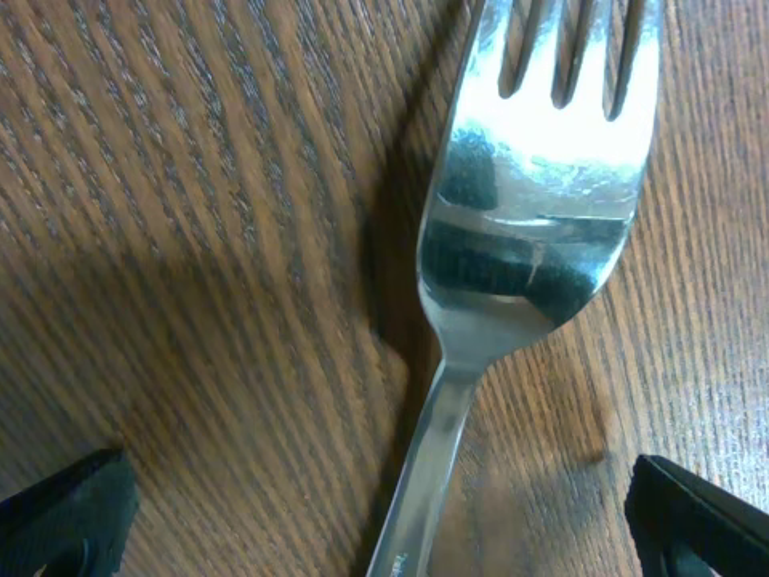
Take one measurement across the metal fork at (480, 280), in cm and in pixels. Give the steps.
True span: about 2.4 cm
Endpoints: (417, 266), (585, 304)
Apparent span = sqrt((585 - 417)^2 + (304 - 266)^2) = 172 px
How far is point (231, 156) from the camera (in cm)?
7.7
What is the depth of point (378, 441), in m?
0.097
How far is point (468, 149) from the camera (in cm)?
6.3
